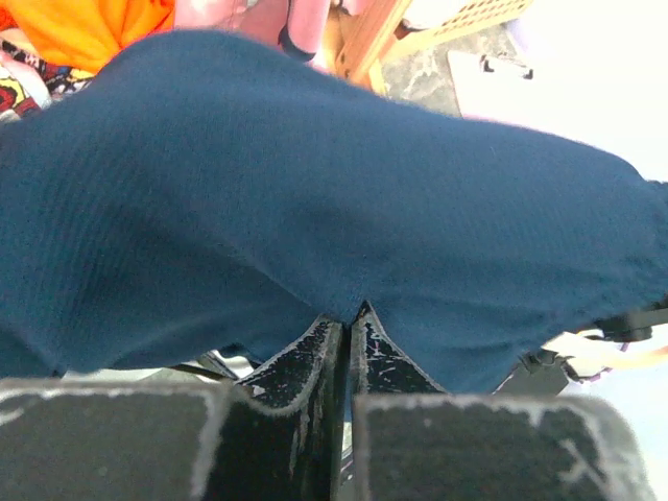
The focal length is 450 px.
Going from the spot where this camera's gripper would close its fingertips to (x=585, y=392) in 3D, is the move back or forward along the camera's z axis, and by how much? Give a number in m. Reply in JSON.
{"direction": "forward", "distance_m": 0.406}

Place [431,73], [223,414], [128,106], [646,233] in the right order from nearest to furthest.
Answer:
[223,414] < [128,106] < [646,233] < [431,73]

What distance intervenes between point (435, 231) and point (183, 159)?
0.065m

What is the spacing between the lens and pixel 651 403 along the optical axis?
597 mm

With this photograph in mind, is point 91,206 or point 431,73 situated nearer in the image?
point 91,206

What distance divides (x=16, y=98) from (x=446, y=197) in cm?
36.0

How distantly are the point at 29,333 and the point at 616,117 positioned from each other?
0.794 meters

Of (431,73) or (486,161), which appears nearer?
(486,161)

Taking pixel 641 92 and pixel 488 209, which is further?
pixel 641 92

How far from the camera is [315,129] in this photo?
0.113m

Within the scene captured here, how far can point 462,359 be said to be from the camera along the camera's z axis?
0.160 m

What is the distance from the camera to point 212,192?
112mm

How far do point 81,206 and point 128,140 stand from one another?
0.062 feet

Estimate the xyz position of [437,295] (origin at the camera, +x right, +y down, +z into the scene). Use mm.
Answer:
(31, 13, 132)

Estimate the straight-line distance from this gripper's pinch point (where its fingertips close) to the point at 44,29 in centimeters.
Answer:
38.4

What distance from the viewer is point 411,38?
0.556 m

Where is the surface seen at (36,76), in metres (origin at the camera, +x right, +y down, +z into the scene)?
(-0.228, -0.133, 0.362)

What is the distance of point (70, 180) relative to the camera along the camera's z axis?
4.15 inches

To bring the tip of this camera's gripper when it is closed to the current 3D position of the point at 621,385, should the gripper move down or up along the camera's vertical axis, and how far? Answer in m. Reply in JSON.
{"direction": "down", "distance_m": 0.168}

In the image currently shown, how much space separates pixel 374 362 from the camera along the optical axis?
8.9 cm

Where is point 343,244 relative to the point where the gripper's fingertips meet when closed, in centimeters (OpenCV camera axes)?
(-0.3, -2.0, -3.0)

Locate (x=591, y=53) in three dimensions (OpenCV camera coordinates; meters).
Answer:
(0.397, -0.304, 0.662)

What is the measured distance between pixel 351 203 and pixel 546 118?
2.219 ft

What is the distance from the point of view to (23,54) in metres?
0.407

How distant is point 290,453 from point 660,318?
0.514 metres

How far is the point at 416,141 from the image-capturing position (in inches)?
4.68

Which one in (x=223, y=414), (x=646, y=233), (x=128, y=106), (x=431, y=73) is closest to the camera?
(x=223, y=414)
